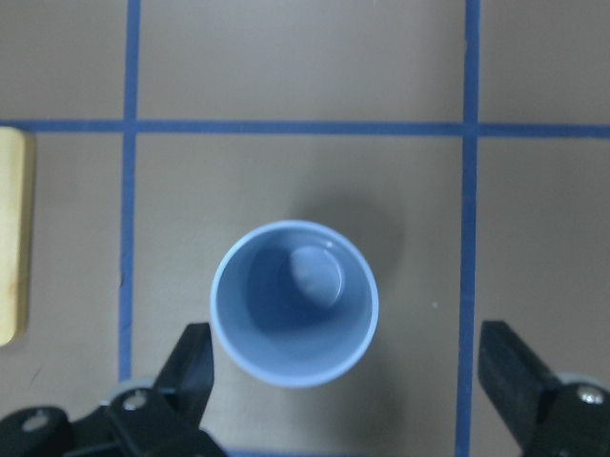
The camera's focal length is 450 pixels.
Question: Now determine: the surface at (x=317, y=377) or the surface at (x=150, y=55), which is farther from the camera?
Answer: Looks like the surface at (x=150, y=55).

Question: what depth is the surface at (x=388, y=141) at
A rough figure will do.
Answer: I'd say 31 cm.

Question: Less than 14 cm from the camera: is that where the surface at (x=301, y=210) is?
Answer: nope

Question: Let me know the depth of the surface at (x=511, y=319). A rough figure will do.
Answer: I'd say 30 cm.

Question: Less than 18 cm between the lens and the surface at (x=261, y=427)?
Answer: nope

Question: Is the camera more than 10 cm away from the surface at (x=152, y=244)?
Answer: yep

